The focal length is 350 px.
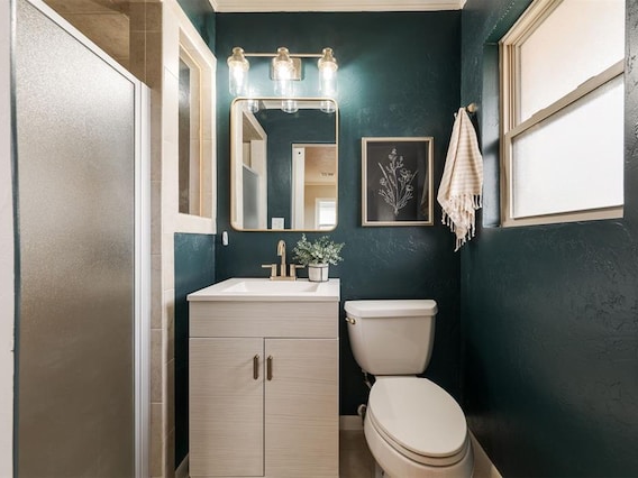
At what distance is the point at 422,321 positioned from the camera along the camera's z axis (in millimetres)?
1688

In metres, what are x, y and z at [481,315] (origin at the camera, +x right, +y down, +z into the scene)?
(0.79, 0.37, 1.65)

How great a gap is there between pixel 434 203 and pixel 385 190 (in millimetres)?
282

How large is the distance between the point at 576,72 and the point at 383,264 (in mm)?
1206

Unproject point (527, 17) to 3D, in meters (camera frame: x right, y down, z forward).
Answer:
(0.84, -0.90, 1.38)

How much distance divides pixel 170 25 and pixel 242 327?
1.29 meters

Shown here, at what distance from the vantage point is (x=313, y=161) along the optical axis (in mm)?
1985

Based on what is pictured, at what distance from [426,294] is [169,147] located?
1496 millimetres

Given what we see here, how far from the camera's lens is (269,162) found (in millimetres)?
2009

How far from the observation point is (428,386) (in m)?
1.46

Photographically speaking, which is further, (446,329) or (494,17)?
(446,329)

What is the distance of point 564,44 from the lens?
1.21 meters

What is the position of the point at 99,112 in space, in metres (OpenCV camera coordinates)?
(-0.71, -0.41, 1.17)

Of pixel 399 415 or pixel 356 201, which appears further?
pixel 356 201

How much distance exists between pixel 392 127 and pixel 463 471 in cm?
163

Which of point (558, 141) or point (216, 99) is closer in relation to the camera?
point (558, 141)

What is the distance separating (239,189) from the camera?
2037mm

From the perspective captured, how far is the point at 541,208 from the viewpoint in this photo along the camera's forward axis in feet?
4.41

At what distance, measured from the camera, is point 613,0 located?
95 cm

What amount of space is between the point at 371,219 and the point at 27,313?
1.51 metres

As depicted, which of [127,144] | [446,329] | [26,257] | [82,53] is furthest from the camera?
[446,329]

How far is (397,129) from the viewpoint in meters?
1.96

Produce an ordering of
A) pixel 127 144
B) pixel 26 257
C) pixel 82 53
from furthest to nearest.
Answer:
pixel 127 144, pixel 82 53, pixel 26 257
